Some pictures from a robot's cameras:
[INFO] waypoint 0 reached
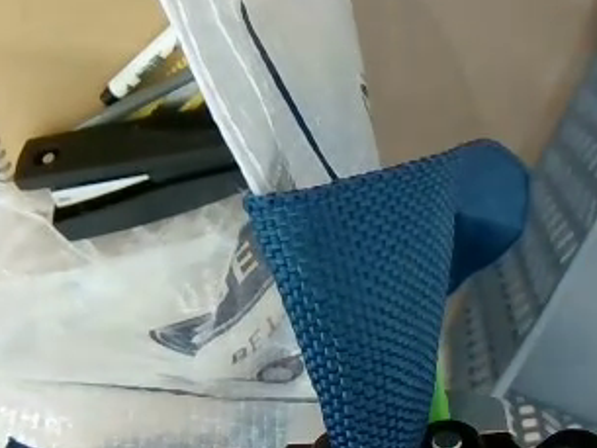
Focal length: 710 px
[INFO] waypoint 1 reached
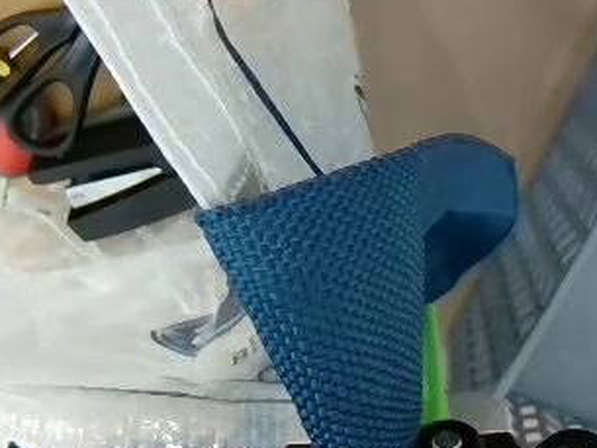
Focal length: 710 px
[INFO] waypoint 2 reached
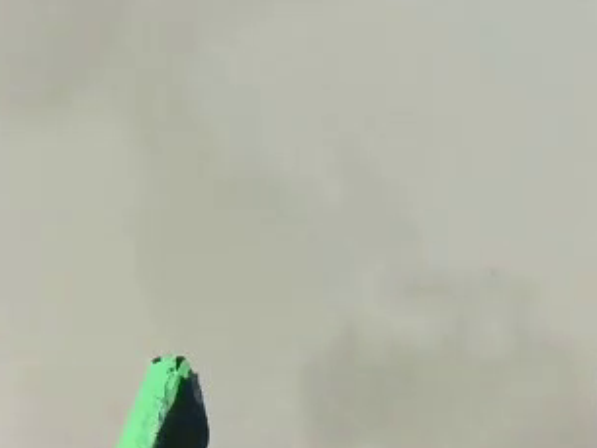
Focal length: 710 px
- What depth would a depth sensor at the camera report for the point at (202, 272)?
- 0.463 metres
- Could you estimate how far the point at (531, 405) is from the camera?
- 0.419 metres
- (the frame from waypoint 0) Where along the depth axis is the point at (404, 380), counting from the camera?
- 0.098 metres
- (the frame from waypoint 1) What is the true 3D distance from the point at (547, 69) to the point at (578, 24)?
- 0.029 metres
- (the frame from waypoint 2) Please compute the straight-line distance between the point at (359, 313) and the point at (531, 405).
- 0.124 metres
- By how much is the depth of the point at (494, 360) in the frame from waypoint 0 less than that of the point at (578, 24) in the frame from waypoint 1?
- 0.059 metres
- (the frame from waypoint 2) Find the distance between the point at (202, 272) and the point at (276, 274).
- 0.049 metres
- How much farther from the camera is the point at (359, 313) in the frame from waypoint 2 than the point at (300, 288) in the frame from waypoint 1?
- 0.351 metres
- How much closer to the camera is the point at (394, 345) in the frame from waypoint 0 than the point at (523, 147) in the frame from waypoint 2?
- 0.365 metres
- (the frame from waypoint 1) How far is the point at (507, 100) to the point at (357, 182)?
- 0.270 metres
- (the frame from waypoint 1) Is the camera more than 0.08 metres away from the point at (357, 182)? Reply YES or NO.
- YES
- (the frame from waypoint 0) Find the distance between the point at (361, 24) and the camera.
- 0.342 metres
